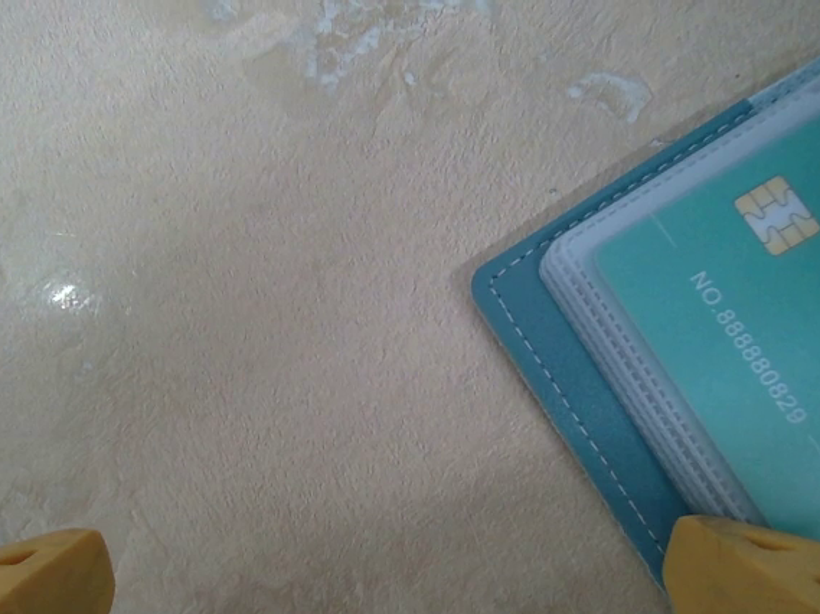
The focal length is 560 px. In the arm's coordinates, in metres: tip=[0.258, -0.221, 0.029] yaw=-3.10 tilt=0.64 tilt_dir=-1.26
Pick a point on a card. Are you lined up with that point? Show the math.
Card: pixel (744, 332)
Where the gripper would land if it went straight down: (396, 532)
Offset right in the image ≈ 0.061 m
Offset up in the image ≈ 0.036 m
Image right, in the arm's axes = (cos(yaw), sin(yaw)) = (cos(-3.10), sin(-3.10)) = (-0.999, -0.042)
Image up, in the arm's axes = (-sin(yaw), cos(yaw)) = (0.042, -0.999)
Move = offset right · image right + offset up · image up = 0.061 · (-0.999, -0.042) + 0.036 · (0.042, -0.999) = (-0.059, -0.039) m
Target = tip + move = (0.258, -0.221) + (-0.059, -0.039) = (0.199, -0.260) m
Length of the move = √((-0.059)² + (-0.039)²) = 0.071 m
Lined up (within 0.02 m)? 0.071 ≥ 0.02, so no
